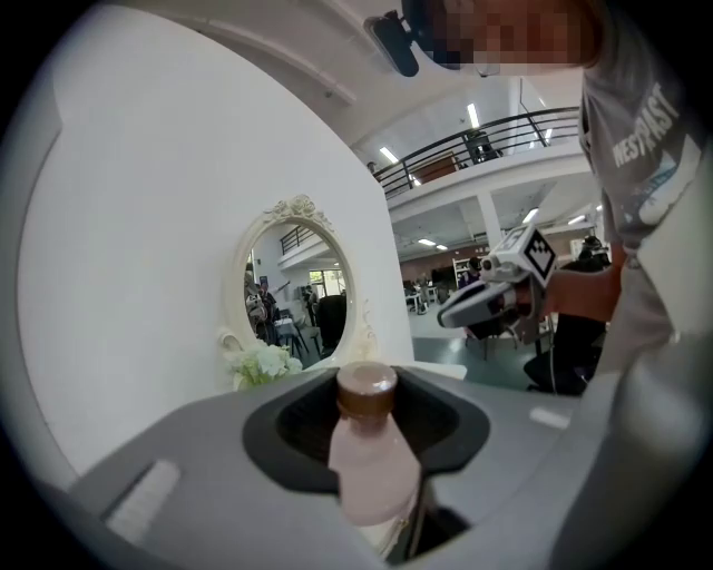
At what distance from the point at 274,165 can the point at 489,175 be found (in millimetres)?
3083

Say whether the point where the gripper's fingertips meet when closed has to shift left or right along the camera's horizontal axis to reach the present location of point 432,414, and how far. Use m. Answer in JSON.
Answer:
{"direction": "right", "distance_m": 0.031}

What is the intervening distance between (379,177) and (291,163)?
3.647m

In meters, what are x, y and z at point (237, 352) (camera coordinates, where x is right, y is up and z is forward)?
(-0.338, -0.186, 0.394)

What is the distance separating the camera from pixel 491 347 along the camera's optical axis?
2130 mm

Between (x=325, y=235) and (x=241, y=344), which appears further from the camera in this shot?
(x=325, y=235)

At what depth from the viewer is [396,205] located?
10.898 feet

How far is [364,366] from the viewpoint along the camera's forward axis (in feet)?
0.336

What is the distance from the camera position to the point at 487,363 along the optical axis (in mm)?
1770

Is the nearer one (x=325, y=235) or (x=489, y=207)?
(x=325, y=235)

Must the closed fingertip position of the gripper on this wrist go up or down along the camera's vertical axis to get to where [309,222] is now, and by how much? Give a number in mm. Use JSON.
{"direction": "up", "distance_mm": 316}

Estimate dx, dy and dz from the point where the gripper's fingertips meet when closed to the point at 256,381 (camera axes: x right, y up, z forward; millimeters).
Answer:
(-277, -199, 260)

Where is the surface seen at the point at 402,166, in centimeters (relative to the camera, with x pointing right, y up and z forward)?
(96.9, 263.0, 315.7)

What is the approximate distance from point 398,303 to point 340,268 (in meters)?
0.623

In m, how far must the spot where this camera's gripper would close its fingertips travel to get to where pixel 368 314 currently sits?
0.788

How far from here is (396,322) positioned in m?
1.178

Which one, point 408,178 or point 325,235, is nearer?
point 325,235

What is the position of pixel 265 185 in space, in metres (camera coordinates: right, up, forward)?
(-0.365, 0.399, 0.555)

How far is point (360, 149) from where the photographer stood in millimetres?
3844

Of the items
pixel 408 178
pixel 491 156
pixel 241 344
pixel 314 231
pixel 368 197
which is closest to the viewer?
pixel 241 344

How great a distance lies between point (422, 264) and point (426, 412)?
250.63 inches

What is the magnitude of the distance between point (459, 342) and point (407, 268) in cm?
375.6

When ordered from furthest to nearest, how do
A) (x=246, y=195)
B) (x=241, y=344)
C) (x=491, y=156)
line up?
1. (x=491, y=156)
2. (x=246, y=195)
3. (x=241, y=344)

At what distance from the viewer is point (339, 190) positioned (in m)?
0.888

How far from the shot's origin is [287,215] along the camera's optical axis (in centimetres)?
56.6

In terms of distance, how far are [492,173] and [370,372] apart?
3355mm

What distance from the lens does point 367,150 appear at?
12.767 feet
